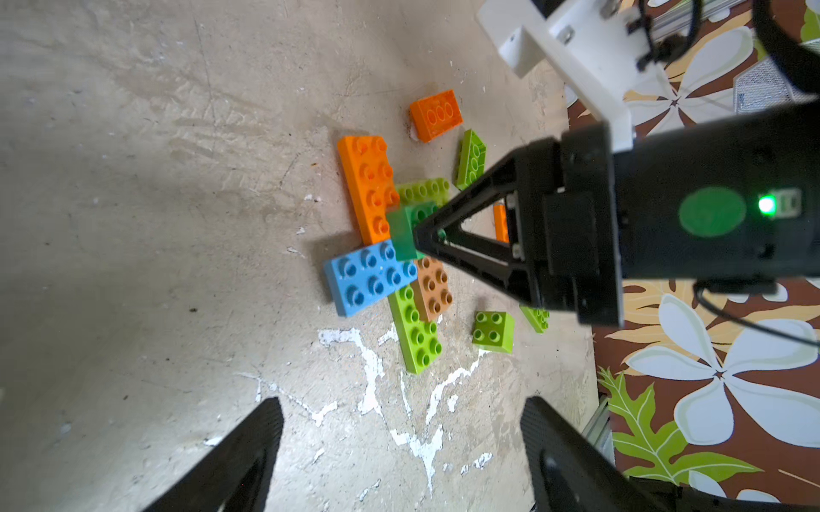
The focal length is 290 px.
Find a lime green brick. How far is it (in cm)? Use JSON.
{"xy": [420, 344], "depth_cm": 21.0}
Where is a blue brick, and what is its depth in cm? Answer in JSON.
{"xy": [365, 274], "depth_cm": 17.3}
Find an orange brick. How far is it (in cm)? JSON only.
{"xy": [437, 114], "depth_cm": 25.6}
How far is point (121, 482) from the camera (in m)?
0.106
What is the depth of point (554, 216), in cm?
9.9
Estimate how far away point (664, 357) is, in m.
0.588
